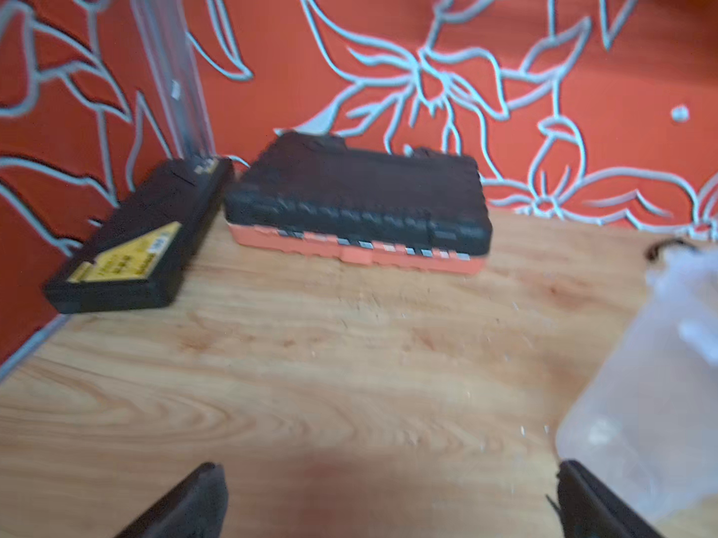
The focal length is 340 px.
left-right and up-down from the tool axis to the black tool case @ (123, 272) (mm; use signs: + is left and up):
(+218, -24)
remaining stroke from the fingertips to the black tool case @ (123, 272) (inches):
7
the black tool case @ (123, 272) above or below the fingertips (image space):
above
